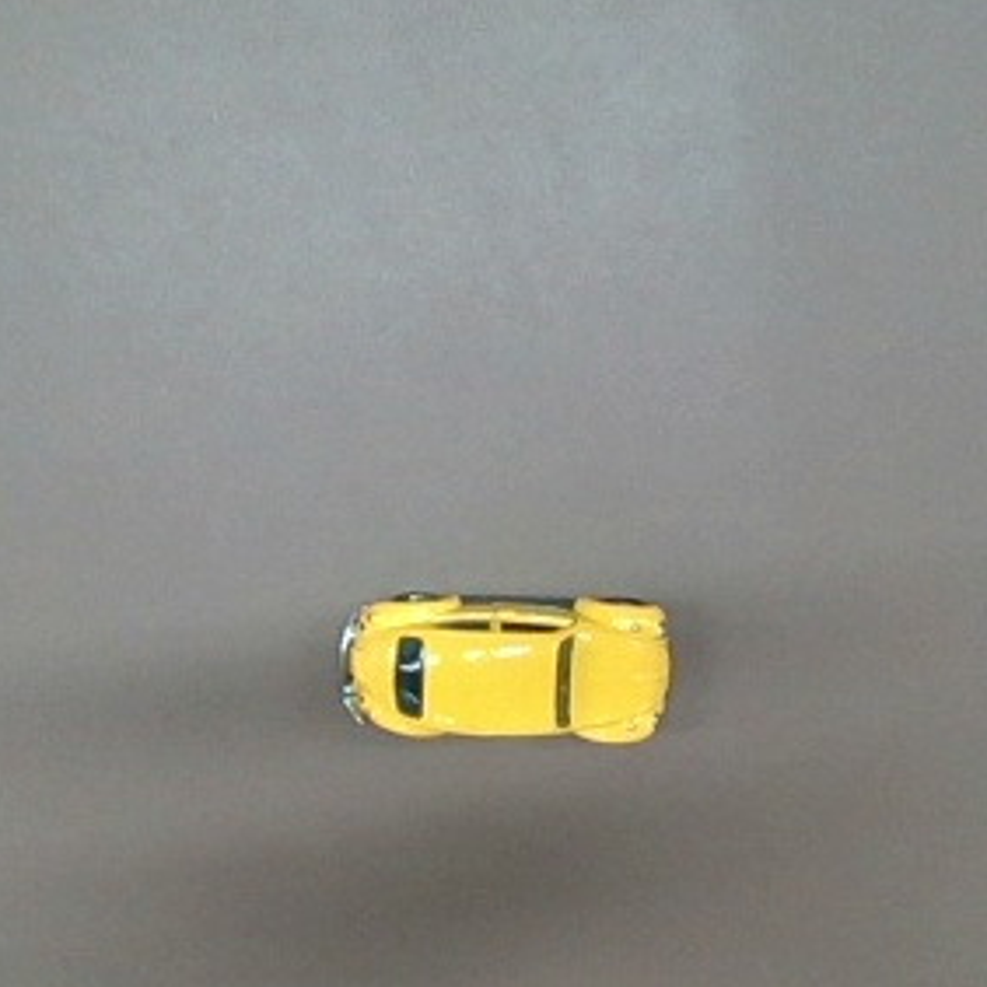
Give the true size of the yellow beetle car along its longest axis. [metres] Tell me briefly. Maybe 0.106 m.
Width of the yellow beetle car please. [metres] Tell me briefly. Approximately 0.045 m.
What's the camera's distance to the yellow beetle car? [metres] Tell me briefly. Around 0.435 m.
